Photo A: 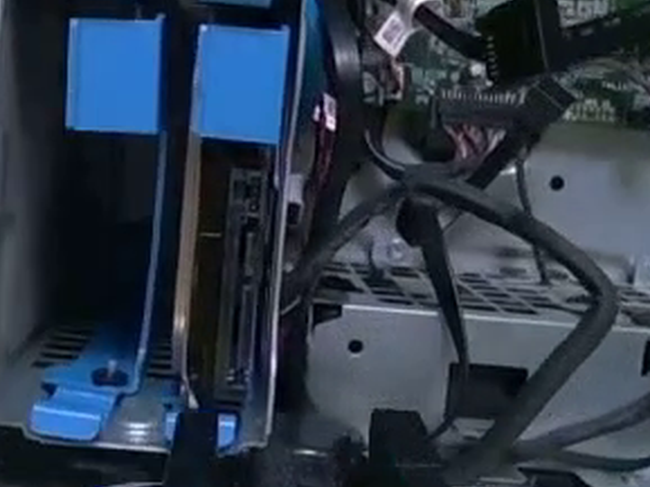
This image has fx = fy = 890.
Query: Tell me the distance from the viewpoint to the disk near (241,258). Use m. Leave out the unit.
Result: 0.213
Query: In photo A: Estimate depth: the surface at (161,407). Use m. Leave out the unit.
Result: 0.230
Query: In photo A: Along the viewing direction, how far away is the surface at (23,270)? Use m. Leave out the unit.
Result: 0.245
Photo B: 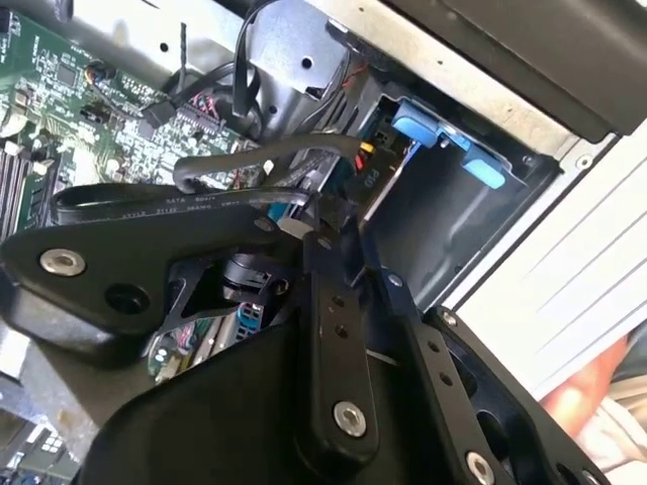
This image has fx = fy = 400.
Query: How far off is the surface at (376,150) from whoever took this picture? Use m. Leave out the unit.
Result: 0.146
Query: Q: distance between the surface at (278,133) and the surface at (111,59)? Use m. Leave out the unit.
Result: 0.123
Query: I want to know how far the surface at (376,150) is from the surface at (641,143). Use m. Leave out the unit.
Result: 0.268
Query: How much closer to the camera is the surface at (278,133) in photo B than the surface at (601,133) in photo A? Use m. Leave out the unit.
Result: 0.071
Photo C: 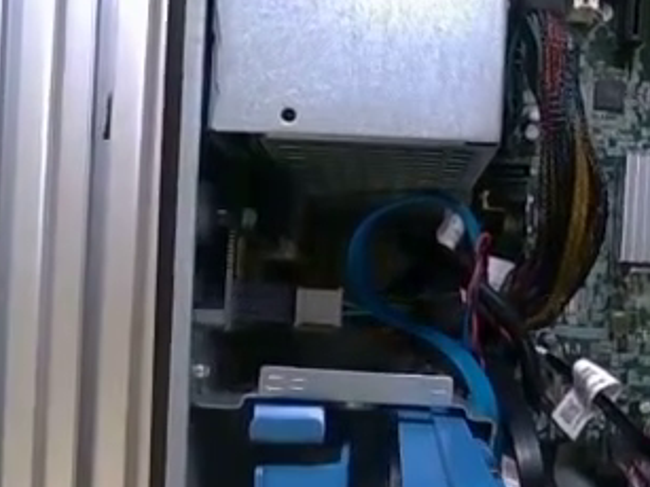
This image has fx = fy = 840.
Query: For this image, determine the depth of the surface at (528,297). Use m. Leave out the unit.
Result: 0.261
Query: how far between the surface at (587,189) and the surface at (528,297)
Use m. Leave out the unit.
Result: 0.038
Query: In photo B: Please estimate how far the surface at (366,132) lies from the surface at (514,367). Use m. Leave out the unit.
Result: 0.372
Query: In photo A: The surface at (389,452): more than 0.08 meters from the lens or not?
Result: Yep.
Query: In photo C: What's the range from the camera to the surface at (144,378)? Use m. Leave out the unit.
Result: 0.348
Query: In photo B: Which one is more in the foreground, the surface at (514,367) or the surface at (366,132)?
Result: surface at (366,132)
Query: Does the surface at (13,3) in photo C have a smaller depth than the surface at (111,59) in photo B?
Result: Nope.
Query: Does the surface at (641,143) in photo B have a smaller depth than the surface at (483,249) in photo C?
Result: Nope.
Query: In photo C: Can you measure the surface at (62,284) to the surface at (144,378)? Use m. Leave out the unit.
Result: 0.052
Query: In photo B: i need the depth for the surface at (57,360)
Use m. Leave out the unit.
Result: 0.064
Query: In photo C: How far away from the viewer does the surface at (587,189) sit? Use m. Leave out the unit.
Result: 0.247
